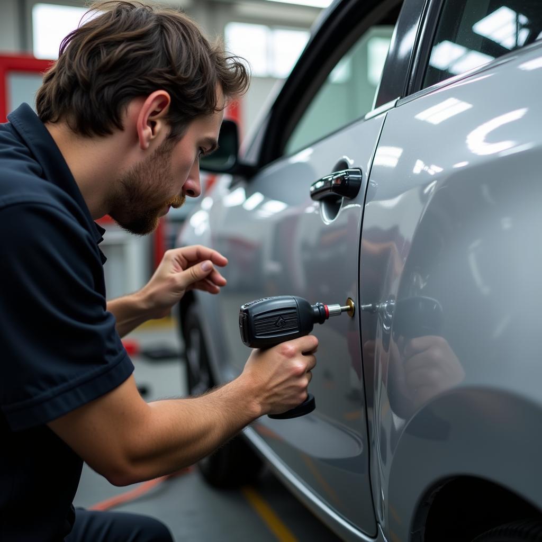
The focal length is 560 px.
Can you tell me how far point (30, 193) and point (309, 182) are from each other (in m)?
0.73

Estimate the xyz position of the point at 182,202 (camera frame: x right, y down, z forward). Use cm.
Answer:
(-19, -15, 120)

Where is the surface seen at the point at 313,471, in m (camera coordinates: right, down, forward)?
(0.10, 0.48, 1.33)

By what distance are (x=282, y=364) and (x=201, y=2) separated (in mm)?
7841

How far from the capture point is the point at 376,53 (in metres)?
3.99

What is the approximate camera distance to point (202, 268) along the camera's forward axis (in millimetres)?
1494

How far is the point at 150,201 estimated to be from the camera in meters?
1.07

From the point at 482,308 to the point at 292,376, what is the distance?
0.41 metres

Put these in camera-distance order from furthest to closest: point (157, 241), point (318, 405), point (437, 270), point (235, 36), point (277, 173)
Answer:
point (235, 36) → point (157, 241) → point (277, 173) → point (318, 405) → point (437, 270)

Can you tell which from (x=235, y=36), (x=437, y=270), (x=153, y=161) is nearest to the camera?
(x=437, y=270)

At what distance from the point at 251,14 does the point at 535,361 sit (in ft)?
27.7

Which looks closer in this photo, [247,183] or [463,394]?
[463,394]

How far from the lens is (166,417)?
927 mm

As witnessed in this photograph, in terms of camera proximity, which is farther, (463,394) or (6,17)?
(6,17)

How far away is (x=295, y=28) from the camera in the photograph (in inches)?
340

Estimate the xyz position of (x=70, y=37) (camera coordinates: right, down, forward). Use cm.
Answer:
(-39, -45, 108)

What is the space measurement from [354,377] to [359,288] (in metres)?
0.18

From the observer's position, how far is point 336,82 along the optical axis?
4828 mm

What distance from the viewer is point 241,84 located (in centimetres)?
120

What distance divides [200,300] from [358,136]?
1167 mm

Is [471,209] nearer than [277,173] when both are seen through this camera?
Yes

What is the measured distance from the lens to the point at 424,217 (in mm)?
860

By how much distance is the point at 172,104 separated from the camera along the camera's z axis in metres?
1.02
